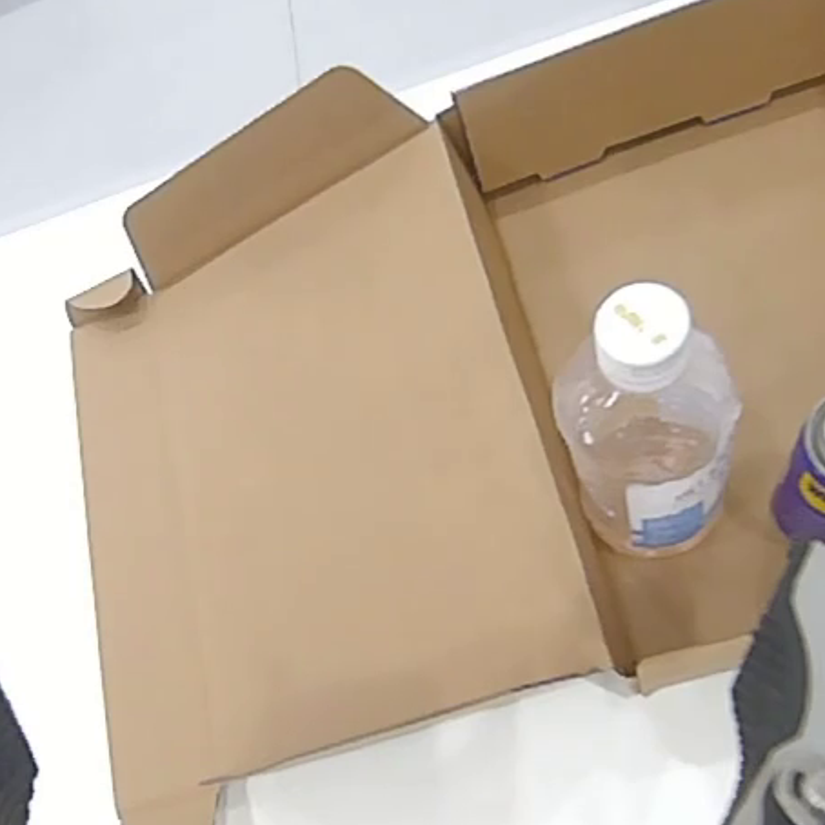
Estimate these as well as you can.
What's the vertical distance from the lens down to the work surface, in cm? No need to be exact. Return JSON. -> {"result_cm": 44}
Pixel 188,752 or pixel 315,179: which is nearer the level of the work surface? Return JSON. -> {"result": "pixel 188,752"}
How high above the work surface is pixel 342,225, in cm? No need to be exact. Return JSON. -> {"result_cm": 5}
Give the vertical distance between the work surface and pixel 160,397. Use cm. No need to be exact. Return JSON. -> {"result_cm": 2}
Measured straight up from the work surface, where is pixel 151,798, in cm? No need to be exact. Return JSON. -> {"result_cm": 2}
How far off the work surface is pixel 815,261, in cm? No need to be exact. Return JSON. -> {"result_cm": 0}
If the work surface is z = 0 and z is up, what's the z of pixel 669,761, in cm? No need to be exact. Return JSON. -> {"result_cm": 0}
